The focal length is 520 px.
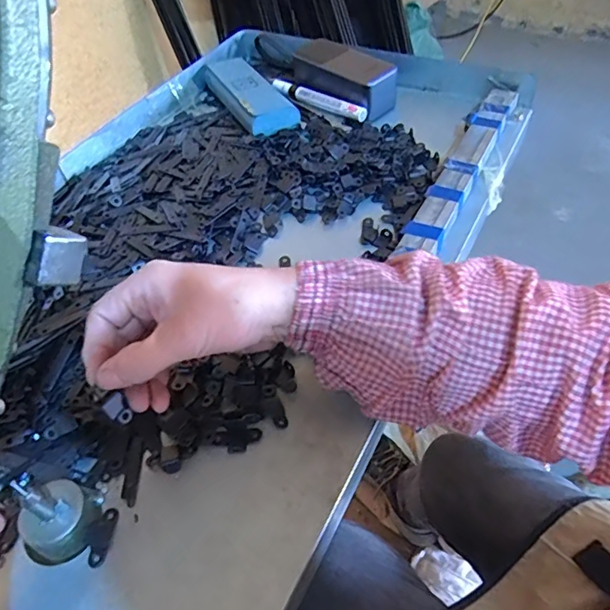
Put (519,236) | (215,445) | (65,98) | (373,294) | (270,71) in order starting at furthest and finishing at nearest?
(519,236) → (65,98) → (270,71) → (215,445) → (373,294)

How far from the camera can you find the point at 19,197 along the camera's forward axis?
188 millimetres

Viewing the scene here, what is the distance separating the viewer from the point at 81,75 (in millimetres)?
1261

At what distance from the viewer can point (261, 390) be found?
0.373m

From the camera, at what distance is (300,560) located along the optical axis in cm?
30.6

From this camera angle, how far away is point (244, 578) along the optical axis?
301 mm

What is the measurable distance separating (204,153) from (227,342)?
1.061 feet

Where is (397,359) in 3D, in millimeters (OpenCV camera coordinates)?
(54, 32, 301)

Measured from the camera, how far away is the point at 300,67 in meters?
0.627

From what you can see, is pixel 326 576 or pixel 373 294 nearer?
pixel 373 294

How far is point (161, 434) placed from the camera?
361 millimetres

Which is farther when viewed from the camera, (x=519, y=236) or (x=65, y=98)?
(x=519, y=236)

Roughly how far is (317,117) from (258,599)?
50.1 cm

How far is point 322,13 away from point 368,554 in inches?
55.78

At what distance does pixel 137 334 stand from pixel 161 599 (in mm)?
157

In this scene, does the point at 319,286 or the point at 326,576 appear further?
the point at 326,576

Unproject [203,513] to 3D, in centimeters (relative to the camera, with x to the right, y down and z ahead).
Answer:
(-6.4, 13.2, 32.7)

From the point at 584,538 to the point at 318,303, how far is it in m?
0.413

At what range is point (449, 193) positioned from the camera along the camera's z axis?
1.562 feet

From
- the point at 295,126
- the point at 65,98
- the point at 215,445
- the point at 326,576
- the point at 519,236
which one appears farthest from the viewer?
the point at 519,236

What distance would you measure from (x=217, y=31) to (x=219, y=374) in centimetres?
159.6

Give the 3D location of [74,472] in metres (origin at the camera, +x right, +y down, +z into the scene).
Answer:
(-0.155, 0.113, 0.349)

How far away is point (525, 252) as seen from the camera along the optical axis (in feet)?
5.841
